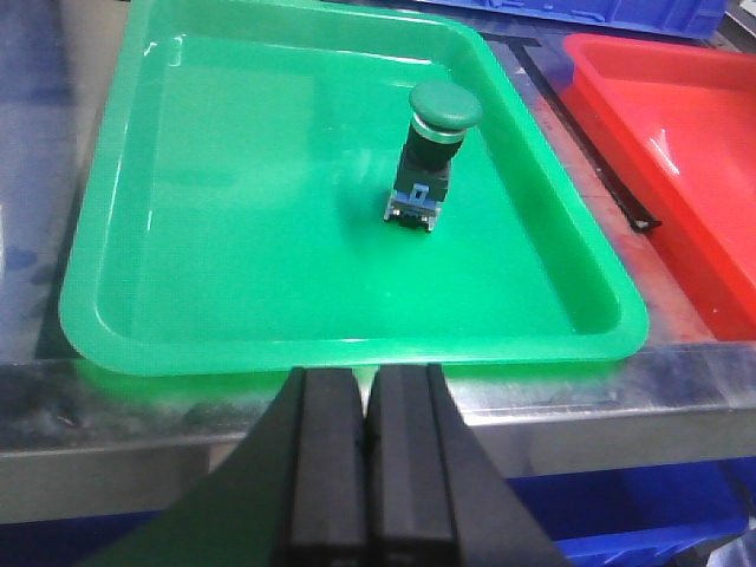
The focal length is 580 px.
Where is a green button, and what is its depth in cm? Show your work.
Pixel: (444, 105)
Opposite edges: (410, 101), (481, 109)
Apparent span = sqrt((481 - 410)^2 + (109 - 101)^2) = 71 px
Physical span: about 3.6 cm
Distance from the camera = focal length * physical span / apparent span = 580 * 3.6 / 71 = 29.4 cm
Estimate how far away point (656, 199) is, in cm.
38.5
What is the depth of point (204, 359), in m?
0.223
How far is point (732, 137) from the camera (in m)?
0.496
